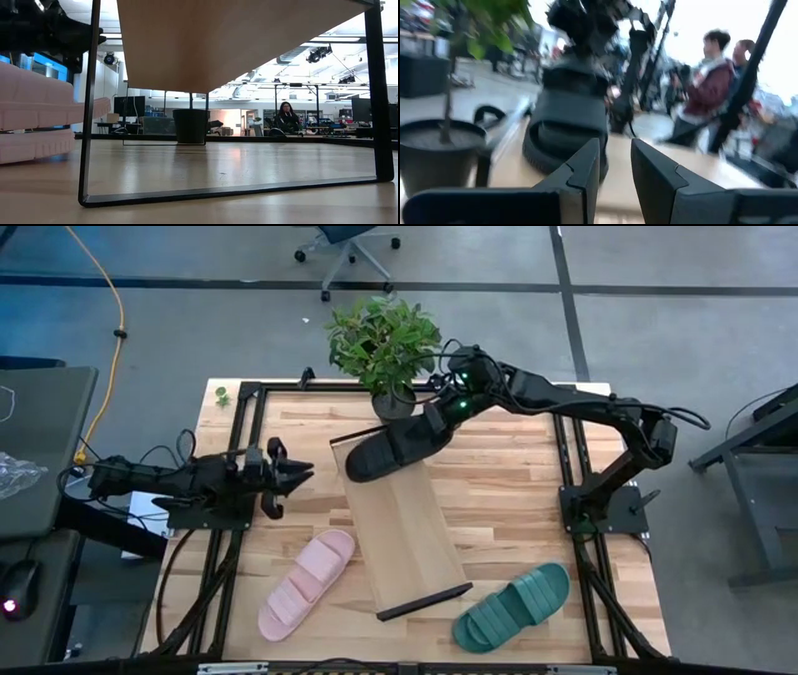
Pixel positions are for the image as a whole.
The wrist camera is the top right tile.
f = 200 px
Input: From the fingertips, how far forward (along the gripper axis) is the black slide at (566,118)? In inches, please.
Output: 4.3 in
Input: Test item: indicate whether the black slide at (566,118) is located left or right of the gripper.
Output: left
